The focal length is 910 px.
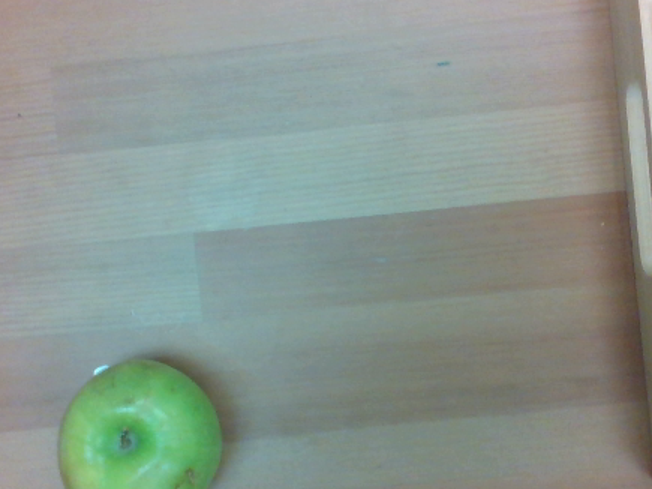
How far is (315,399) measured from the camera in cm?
42.4

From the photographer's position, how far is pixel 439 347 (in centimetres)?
42.7

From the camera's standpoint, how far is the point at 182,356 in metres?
0.423

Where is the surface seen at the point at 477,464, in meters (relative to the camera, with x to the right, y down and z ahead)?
(0.070, 0.102, 0.422)

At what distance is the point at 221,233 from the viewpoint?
429 mm

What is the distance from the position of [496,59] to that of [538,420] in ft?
0.562

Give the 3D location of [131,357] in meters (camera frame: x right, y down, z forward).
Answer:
(-0.092, 0.053, 0.423)

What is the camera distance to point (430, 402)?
0.424 metres

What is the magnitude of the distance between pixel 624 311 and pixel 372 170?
0.134m

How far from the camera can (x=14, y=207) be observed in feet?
1.404

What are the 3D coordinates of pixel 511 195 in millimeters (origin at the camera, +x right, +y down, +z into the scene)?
(88, -23, 434)

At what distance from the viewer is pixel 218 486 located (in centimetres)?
41.9

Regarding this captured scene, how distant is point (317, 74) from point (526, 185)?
0.369 ft

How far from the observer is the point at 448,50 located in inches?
17.29

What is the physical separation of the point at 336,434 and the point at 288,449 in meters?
0.024

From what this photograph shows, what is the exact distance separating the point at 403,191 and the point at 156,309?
5.11 inches

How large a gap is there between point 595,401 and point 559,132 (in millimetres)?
127

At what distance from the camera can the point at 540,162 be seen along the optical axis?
17.20 inches
